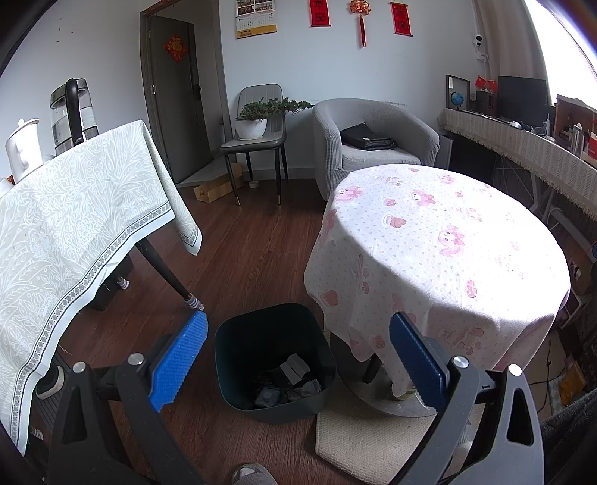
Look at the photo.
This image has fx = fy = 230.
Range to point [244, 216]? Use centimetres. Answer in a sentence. The camera is separated from point [244, 216] by 141.2 centimetres.
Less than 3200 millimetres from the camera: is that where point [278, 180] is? Yes
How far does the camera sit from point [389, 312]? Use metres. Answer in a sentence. Measured from the camera, point [389, 312] is 0.239 metres away.
